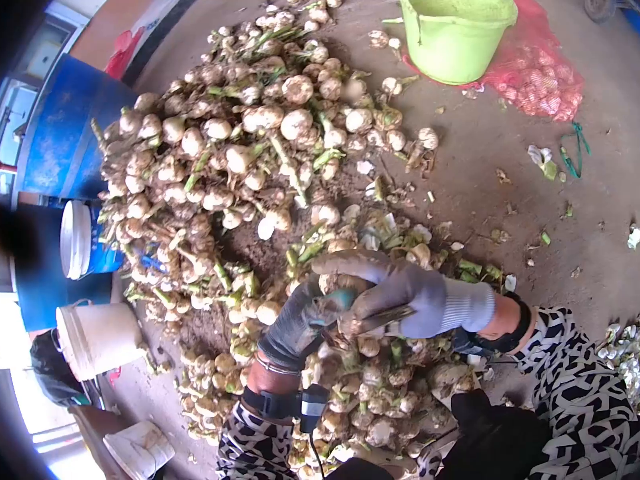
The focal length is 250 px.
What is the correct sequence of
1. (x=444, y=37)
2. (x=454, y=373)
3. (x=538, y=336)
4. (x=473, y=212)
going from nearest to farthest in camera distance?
(x=538, y=336) → (x=444, y=37) → (x=454, y=373) → (x=473, y=212)

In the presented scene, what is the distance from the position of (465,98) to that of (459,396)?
716mm

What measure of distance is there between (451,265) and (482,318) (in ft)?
0.938

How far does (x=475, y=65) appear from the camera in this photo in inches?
14.87

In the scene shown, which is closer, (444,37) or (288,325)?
(288,325)

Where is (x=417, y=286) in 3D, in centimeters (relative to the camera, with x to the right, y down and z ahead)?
(8.9, 4.4, 21.3)

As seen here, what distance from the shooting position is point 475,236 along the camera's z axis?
0.465m

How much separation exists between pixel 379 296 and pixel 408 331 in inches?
1.86

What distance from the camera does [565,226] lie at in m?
0.389

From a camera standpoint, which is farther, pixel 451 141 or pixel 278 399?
pixel 451 141

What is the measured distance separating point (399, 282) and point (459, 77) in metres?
0.543

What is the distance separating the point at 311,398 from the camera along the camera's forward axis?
0.264m

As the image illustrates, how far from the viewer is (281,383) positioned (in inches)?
10.62

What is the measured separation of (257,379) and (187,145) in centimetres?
40.5

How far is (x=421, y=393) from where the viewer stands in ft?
1.354

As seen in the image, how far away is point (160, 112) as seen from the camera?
1.228ft

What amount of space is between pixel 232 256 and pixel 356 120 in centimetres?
45.5

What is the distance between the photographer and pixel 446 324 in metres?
0.207

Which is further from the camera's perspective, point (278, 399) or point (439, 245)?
point (439, 245)

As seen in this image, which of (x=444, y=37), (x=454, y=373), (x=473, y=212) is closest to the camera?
(x=444, y=37)

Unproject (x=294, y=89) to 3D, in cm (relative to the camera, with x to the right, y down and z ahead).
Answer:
(-5.3, -27.8, 39.6)

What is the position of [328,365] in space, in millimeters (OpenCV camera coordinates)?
(9, 186, 334)

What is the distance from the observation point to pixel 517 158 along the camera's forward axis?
1.422ft
